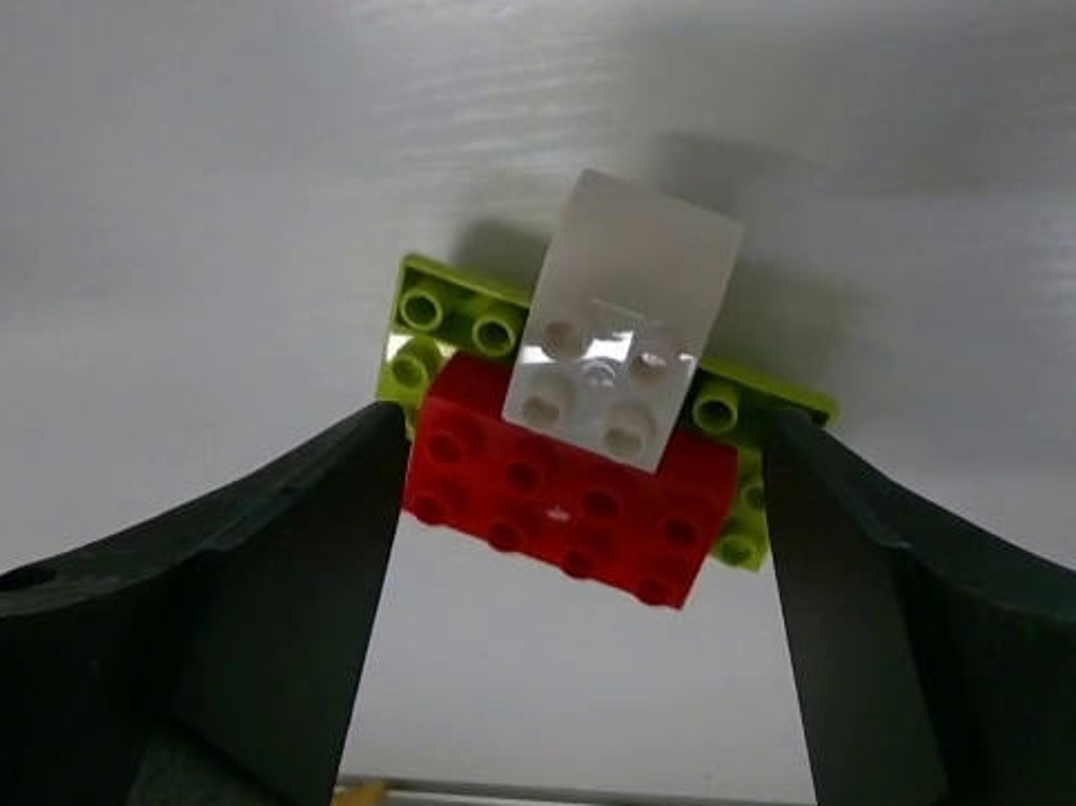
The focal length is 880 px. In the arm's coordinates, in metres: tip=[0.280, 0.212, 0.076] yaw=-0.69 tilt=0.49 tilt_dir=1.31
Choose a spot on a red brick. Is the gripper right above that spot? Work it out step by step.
Red brick: at (573, 488)
Where the gripper would land: (599, 388)
Error right in the image ≈ -0.005 m
Error up in the image ≈ -0.024 m
Image right, in the arm's axes = (cos(yaw), sin(yaw)) = (cos(-0.69), sin(-0.69)) = (0.771, -0.637)
Image up, in the arm's axes = (-sin(yaw), cos(yaw)) = (0.637, 0.771)
Move = error right × image right + error up × image up = -0.005 × (0.771, -0.637) + (-0.024) × (0.637, 0.771) = (-0.019, -0.015) m
Goal = tip + move = (0.280, 0.212) + (-0.019, -0.015) = (0.261, 0.197) m
Length of the move = √((-0.019)² + (-0.015)²) = 0.024 m
Lined up (within 0.02 m)? 0.024 ≥ 0.02, so no
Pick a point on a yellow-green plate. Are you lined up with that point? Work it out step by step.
Yellow-green plate: at (439, 332)
Where the gripper would land: (599, 388)
Error right in the image ≈ -0.039 m
Error up in the image ≈ -0.001 m
Image right, in the arm's axes = (cos(yaw), sin(yaw)) = (cos(-0.69), sin(-0.69)) = (0.771, -0.637)
Image up, in the arm's axes = (-sin(yaw), cos(yaw)) = (0.637, 0.771)
Move = error right × image right + error up × image up = -0.039 × (0.771, -0.637) + (-0.001) × (0.637, 0.771) = (-0.031, 0.024) m
Goal = tip + move = (0.280, 0.212) + (-0.031, 0.024) = (0.249, 0.236) m
Length of the move = √((-0.031)² + 0.024²) = 0.039 m
Lined up (within 0.02 m)? 0.039 ≥ 0.02, so no
